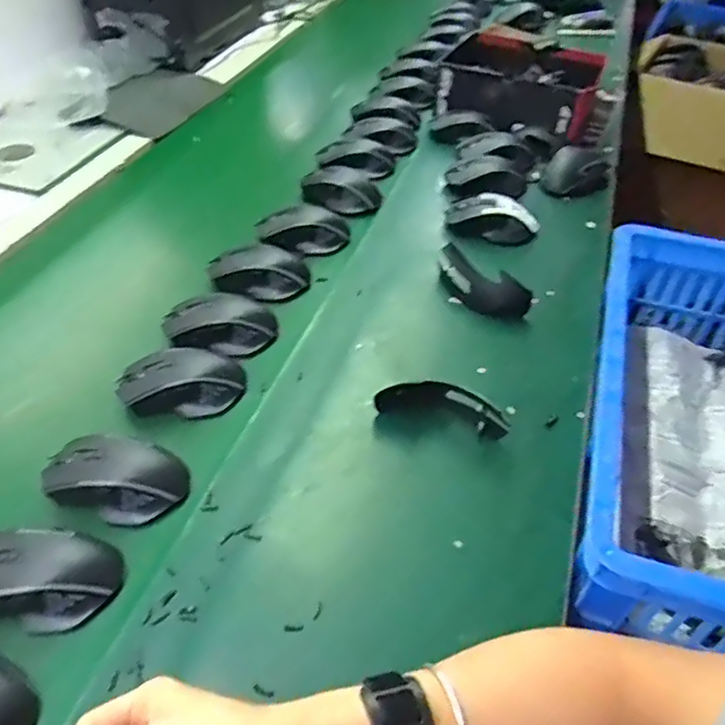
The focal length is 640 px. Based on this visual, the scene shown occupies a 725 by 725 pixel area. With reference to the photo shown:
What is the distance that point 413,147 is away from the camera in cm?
98.3

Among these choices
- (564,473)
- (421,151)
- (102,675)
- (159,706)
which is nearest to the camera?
(159,706)

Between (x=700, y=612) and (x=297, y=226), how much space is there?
1.904ft

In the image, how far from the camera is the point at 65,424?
0.83 m

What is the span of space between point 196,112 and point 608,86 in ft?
2.47

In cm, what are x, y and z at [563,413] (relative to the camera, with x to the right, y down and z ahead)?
(19.5, 4.9, 62.4)

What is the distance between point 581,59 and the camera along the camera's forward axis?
98.3 centimetres

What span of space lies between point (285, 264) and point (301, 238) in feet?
0.26

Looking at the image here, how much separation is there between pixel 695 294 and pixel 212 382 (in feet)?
1.92

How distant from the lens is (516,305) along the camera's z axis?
705 millimetres

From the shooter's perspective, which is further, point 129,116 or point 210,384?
point 129,116

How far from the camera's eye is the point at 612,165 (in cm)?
94.0

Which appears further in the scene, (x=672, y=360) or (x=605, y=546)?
(x=672, y=360)

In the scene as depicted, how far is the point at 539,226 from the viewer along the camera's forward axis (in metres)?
0.84

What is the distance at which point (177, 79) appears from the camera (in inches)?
44.67

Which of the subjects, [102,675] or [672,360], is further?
[672,360]

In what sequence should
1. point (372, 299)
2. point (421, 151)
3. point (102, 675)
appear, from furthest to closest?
point (421, 151) > point (372, 299) > point (102, 675)

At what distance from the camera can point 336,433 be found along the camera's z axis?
60.2 cm

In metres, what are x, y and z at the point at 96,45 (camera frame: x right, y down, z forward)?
(-0.474, -0.566, 1.145)

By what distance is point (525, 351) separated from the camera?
0.69 meters

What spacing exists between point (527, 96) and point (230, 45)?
0.69 meters

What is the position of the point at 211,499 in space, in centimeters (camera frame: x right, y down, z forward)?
(-12.7, 11.6, 54.0)

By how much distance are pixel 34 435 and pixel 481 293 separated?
0.59 metres
